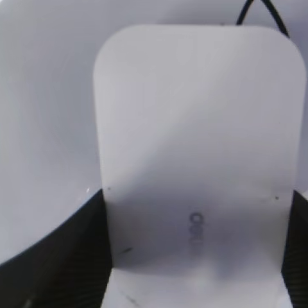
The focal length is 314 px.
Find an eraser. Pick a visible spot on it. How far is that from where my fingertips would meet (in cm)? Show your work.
Where the fingertips would meet: at (196, 208), depth ≈ 12.1 cm
Eraser: at (198, 147), depth ≈ 9.7 cm
Ahead = object depth − fingertip depth = 9.7 − 12.1 = -2.4 cm
Right of the fingertips ≈ 0.1 cm
Down from the fingertips ≈ -2.4 cm
Distance = √(ahead² + right² + down²) = √((-2.4)² + 0.1² + (-2.4)²) = 3.4 cm
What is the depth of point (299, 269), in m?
0.10
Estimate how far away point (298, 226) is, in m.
0.10
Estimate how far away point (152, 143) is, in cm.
9.7
